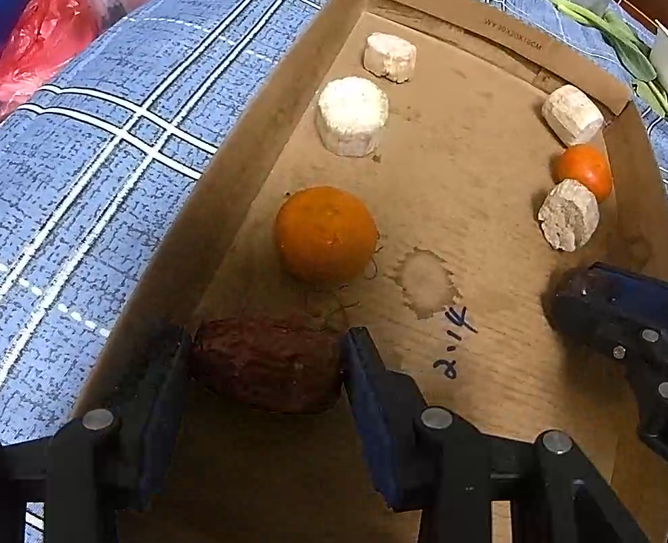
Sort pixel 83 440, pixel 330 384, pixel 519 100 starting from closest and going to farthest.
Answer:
pixel 83 440
pixel 330 384
pixel 519 100

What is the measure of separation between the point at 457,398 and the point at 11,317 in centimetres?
15.5

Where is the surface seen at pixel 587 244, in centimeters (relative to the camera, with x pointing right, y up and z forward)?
(13.4, 1.0, 18.9)

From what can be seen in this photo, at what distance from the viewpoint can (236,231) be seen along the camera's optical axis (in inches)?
5.79

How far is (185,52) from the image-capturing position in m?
0.175

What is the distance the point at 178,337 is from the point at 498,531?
0.428 feet

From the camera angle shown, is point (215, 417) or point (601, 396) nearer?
point (215, 417)

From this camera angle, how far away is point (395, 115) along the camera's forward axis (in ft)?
0.631

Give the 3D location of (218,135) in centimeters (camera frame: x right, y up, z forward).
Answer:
(-4.8, 5.7, 16.4)

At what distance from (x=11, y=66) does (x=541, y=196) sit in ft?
1.964

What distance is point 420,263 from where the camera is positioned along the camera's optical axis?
0.520ft

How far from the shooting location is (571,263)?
0.589 ft

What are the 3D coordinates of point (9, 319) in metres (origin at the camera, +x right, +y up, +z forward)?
(-0.105, -0.019, 0.106)

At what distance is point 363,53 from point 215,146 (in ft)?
0.358

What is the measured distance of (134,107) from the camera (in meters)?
0.152

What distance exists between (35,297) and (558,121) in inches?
10.63

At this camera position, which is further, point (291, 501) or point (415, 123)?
point (415, 123)

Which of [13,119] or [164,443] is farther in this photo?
[13,119]

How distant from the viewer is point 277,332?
0.112 meters

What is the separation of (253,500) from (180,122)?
0.483ft

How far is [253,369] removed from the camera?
0.347 feet

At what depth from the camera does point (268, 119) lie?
14.5cm

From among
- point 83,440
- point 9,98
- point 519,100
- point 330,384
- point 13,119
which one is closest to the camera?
point 83,440
